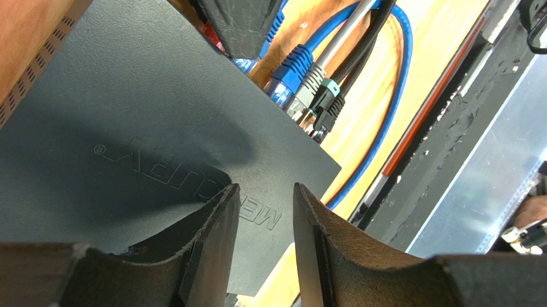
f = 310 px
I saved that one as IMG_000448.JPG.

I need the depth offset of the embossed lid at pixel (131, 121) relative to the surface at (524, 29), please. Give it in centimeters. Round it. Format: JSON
{"value_cm": -23}
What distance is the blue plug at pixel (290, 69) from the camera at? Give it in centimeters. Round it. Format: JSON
{"value_cm": 15}
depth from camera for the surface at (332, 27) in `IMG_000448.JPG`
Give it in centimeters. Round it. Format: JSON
{"value_cm": 17}
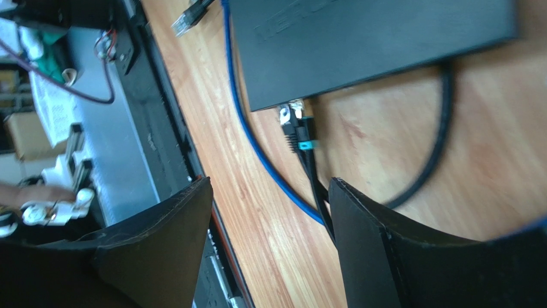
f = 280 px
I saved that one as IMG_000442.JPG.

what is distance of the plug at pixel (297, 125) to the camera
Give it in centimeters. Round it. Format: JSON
{"value_cm": 19}
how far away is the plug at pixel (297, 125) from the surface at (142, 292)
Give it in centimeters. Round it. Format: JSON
{"value_cm": 14}
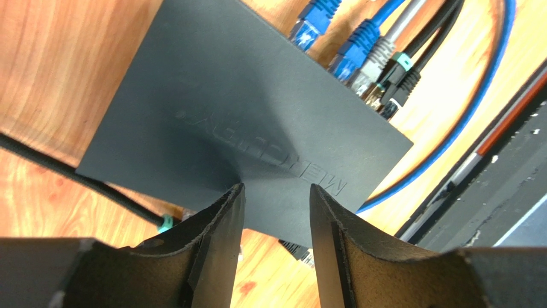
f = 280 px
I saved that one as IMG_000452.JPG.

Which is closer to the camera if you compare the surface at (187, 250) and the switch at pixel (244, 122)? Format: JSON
{"value": "surface at (187, 250)"}
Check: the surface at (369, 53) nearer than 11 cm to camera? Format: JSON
{"value": false}
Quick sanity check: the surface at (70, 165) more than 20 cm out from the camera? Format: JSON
{"value": false}
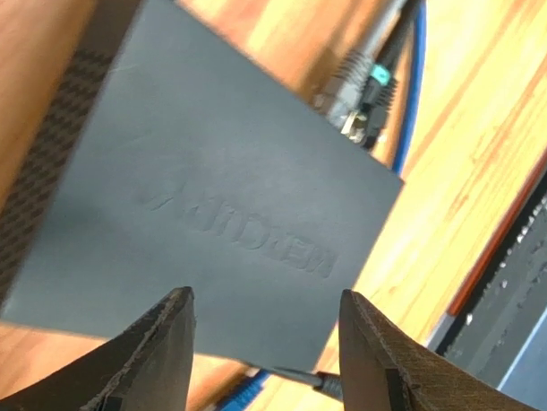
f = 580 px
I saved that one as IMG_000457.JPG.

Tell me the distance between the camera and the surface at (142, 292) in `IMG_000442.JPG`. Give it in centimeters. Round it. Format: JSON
{"value_cm": 7}
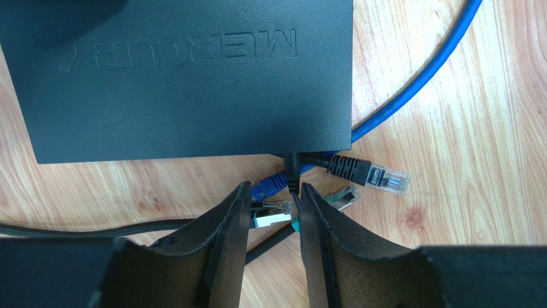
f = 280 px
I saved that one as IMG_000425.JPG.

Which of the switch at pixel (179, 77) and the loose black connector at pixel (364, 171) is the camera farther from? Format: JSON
{"value": "loose black connector"}
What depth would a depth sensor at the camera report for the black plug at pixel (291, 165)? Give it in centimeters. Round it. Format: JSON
{"value_cm": 14}
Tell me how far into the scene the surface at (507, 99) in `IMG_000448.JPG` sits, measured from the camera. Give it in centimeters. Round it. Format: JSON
{"value_cm": 39}
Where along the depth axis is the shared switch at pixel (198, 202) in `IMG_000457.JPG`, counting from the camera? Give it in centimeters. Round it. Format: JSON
{"value_cm": 19}
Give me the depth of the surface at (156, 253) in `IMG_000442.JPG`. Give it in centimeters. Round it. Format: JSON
{"value_cm": 8}
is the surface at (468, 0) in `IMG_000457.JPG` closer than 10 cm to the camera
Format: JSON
{"value": false}
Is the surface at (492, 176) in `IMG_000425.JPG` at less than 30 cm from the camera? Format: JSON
{"value": true}
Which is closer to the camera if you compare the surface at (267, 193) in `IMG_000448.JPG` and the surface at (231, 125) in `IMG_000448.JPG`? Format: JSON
{"value": "surface at (231, 125) in `IMG_000448.JPG`"}
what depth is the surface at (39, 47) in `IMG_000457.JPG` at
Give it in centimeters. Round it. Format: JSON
{"value_cm": 17}
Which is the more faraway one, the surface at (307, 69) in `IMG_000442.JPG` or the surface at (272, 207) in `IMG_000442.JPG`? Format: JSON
{"value": "surface at (272, 207) in `IMG_000442.JPG`"}
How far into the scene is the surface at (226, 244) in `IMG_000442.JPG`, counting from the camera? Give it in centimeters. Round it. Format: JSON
{"value_cm": 34}
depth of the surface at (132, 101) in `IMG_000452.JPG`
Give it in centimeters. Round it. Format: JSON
{"value_cm": 11}
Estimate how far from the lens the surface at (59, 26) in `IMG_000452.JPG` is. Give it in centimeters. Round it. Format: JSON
{"value_cm": 12}
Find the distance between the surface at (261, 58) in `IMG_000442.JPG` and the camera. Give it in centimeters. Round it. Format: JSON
{"value_cm": 19}
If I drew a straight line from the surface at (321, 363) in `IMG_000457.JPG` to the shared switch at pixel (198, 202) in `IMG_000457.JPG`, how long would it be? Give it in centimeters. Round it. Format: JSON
{"value_cm": 17}
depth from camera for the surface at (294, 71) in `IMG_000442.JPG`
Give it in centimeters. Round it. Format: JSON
{"value_cm": 17}
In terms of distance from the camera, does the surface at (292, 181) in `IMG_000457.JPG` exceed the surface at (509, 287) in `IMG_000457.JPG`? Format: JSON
{"value": false}
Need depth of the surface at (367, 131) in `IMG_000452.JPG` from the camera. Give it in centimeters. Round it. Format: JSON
{"value_cm": 16}
